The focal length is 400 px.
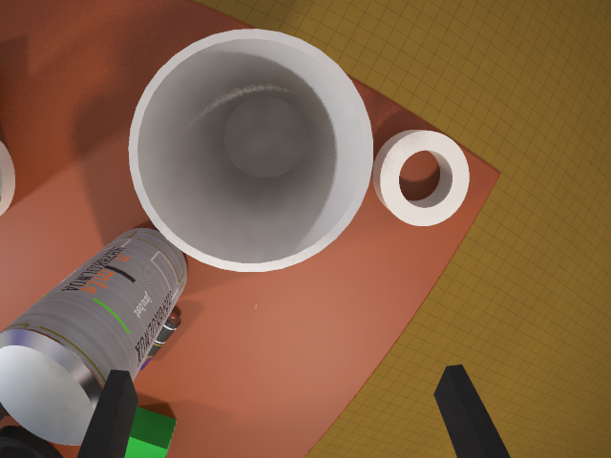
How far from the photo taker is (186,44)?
0.202 m

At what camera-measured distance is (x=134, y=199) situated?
225 mm

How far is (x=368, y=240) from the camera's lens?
0.239 metres

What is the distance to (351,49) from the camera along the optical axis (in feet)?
3.120

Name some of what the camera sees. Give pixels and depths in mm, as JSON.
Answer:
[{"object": "cup", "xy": [251, 150], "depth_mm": 217}, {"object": "cube", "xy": [150, 435], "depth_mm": 245}, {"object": "can", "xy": [86, 334], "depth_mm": 118}]

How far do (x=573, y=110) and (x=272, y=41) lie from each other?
50.54 inches

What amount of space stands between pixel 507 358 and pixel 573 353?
0.334 meters

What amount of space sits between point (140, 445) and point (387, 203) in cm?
23.4

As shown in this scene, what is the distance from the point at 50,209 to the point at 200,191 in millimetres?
140

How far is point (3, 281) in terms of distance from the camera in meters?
0.234

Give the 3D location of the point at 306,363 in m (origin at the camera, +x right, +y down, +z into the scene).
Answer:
(0.002, 0.091, 0.261)

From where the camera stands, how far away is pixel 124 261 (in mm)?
174

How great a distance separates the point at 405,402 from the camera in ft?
4.133

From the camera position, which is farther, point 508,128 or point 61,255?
point 508,128

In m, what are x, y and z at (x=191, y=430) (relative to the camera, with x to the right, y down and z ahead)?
(-0.087, 0.158, 0.275)

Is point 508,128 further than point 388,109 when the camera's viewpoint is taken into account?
Yes

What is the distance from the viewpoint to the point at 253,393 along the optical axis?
0.266 m
